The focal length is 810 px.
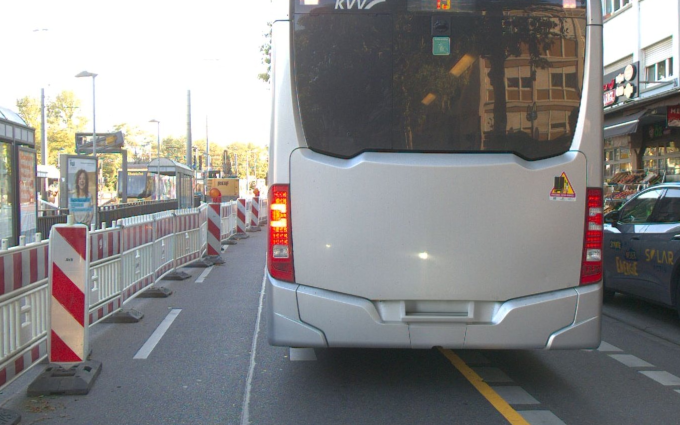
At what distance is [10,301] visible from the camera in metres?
6.14

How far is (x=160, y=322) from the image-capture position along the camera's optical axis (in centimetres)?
919

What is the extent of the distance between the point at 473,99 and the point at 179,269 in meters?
9.06

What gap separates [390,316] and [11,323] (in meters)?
2.69

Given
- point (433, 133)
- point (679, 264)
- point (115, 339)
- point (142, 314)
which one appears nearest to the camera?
point (433, 133)

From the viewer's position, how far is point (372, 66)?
573 cm

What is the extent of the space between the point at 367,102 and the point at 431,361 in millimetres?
2296

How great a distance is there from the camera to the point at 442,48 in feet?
18.9

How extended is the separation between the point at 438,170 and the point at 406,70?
0.72 m

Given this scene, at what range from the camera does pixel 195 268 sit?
51.1 ft

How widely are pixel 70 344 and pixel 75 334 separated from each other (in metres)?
0.08

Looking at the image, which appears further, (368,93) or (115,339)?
(115,339)

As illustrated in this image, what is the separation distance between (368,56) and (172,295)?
6.84m

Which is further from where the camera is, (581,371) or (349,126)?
(581,371)

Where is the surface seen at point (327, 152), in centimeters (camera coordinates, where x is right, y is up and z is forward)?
(-9, 43, 611)

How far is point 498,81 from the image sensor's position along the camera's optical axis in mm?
5724

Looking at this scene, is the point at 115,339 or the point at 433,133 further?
the point at 115,339

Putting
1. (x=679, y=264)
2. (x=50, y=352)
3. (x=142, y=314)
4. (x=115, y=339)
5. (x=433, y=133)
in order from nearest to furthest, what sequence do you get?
(x=433, y=133) → (x=50, y=352) → (x=115, y=339) → (x=679, y=264) → (x=142, y=314)

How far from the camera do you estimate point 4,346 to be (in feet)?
19.3

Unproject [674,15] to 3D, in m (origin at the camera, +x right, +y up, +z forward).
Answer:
(9.35, 5.25, 22.24)

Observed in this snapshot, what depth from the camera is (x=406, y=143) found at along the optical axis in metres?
5.76

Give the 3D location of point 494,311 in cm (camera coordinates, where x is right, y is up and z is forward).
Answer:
(112, -68, 584)

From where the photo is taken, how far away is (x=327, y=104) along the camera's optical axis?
5.76 meters
